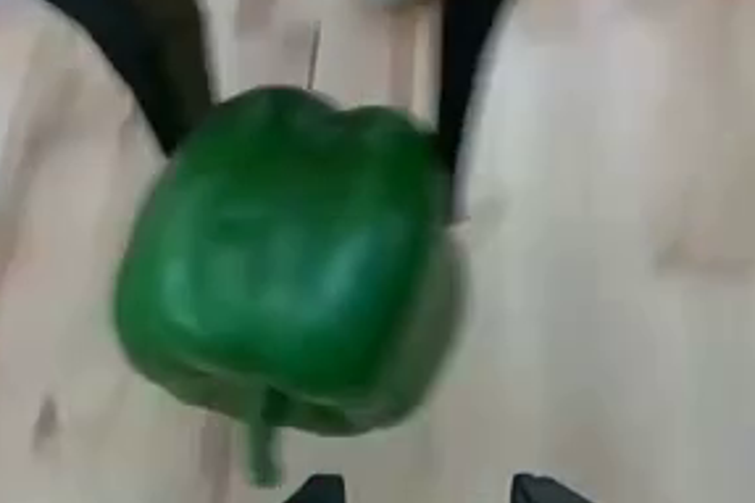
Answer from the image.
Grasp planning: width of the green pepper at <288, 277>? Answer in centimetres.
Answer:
7.6 centimeters
